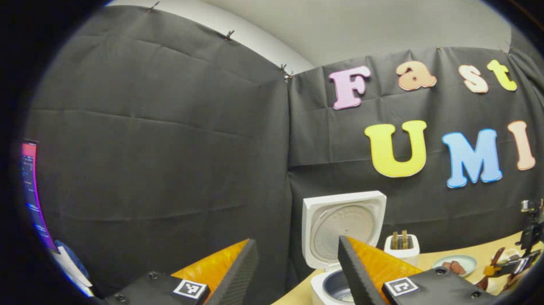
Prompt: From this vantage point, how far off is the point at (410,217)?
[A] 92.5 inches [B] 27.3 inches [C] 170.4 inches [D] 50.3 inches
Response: [B]

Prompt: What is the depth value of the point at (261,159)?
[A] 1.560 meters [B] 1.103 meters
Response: [B]

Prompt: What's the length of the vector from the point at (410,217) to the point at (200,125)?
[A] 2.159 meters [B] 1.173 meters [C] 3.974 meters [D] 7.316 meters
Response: [B]

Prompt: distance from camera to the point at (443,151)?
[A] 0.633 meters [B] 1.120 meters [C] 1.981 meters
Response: [A]

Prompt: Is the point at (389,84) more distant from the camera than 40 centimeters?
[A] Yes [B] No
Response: [A]

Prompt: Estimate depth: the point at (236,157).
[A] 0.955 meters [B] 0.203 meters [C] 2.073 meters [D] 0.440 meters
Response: [A]

